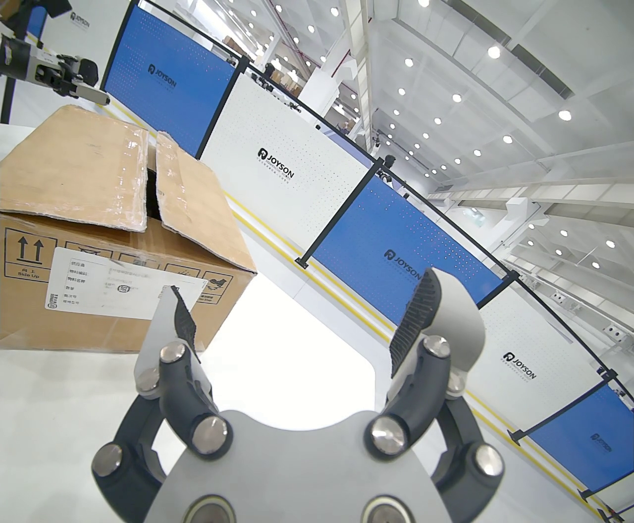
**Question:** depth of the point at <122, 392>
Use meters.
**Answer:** Depth: 0.269 m.

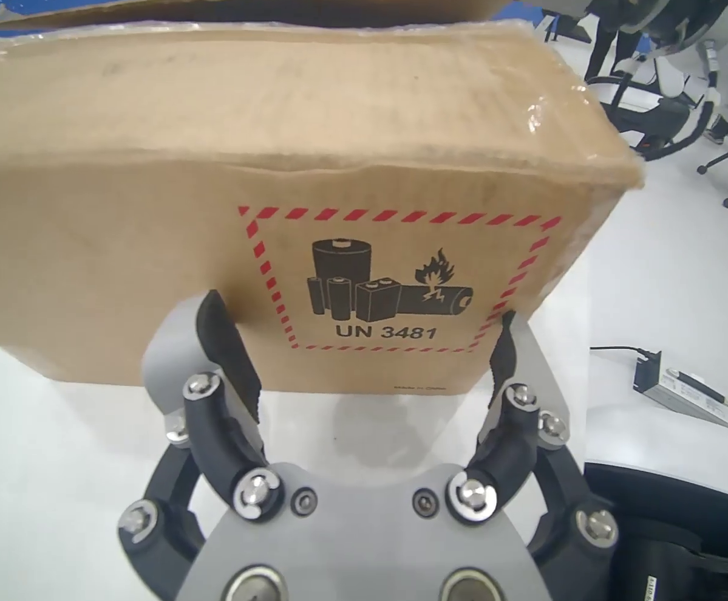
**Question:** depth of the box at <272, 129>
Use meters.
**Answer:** Depth: 0.073 m.

